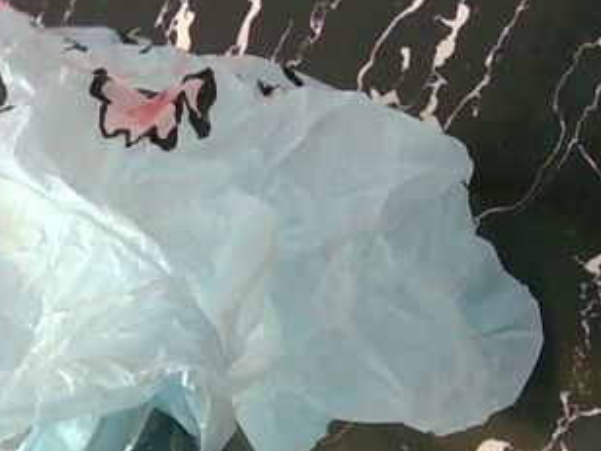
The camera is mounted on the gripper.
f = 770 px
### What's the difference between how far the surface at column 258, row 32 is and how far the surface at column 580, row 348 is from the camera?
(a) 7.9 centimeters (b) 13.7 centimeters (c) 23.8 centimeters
(b) 13.7 centimeters

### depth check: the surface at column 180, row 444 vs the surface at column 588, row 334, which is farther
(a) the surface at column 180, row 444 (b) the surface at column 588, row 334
(b) the surface at column 588, row 334

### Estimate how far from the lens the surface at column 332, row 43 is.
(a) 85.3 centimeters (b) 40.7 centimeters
(b) 40.7 centimeters

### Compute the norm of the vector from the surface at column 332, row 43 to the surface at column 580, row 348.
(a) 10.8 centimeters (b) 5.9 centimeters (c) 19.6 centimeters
(c) 19.6 centimeters

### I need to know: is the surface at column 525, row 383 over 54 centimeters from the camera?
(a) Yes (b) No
(b) No

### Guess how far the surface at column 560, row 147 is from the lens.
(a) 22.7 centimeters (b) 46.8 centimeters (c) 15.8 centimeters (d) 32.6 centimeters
(d) 32.6 centimeters

